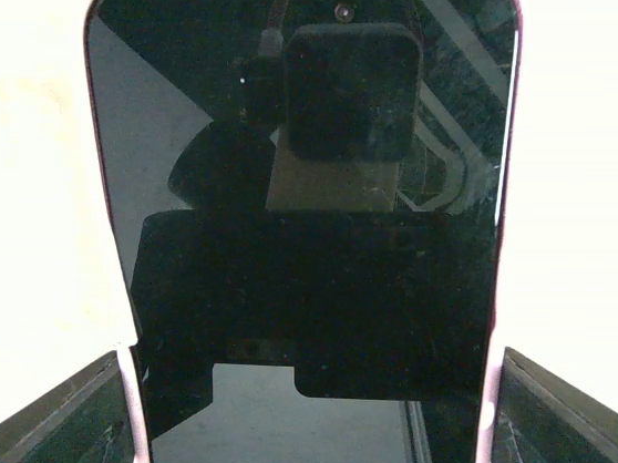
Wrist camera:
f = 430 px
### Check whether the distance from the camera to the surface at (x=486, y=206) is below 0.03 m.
no

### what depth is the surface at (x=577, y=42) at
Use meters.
~0.102 m

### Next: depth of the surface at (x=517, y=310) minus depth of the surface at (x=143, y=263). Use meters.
~0.028 m

